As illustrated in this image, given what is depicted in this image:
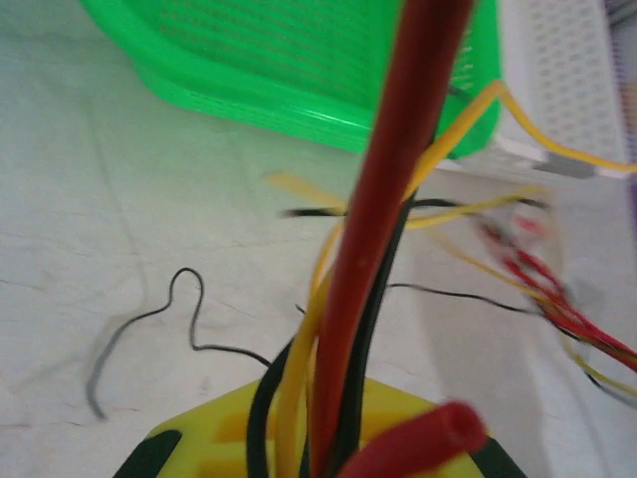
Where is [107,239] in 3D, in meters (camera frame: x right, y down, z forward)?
(-0.118, 0.000, 0.224)

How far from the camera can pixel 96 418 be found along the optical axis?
20.8 cm

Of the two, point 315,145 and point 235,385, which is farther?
point 315,145

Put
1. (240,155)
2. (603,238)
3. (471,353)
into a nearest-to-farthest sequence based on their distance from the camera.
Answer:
(240,155)
(471,353)
(603,238)

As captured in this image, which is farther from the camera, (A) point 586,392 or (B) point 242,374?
(A) point 586,392

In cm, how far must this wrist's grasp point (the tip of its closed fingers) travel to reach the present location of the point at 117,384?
17.0

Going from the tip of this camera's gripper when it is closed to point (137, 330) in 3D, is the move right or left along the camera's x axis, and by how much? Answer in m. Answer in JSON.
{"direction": "left", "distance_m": 0.102}

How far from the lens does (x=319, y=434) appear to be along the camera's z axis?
66mm

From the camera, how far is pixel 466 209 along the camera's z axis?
0.378m

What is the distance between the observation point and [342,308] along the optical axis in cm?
5.7

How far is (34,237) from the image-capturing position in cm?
20.7

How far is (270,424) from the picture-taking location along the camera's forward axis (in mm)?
71

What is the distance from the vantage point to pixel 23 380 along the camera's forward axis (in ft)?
0.641

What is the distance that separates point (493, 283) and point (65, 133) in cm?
37.0

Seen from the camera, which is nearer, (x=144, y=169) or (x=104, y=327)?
(x=104, y=327)

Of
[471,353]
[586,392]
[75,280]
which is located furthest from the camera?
[586,392]

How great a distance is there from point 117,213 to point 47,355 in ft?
0.275

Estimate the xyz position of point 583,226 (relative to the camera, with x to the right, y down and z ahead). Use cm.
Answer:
(33.7, -1.7, 48.1)

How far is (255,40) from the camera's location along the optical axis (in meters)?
0.288

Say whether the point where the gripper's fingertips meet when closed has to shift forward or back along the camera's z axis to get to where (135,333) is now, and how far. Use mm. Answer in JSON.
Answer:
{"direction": "forward", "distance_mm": 131}

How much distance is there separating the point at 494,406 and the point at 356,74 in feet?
1.053

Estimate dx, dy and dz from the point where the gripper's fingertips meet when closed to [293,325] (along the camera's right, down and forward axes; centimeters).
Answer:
(-1.4, 2.4, 17.9)

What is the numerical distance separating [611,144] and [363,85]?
0.869 feet

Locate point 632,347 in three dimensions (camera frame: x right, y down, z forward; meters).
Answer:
(0.407, 0.136, 0.492)

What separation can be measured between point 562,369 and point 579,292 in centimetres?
9.8

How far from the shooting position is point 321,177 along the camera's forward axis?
0.993ft

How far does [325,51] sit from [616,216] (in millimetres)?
470
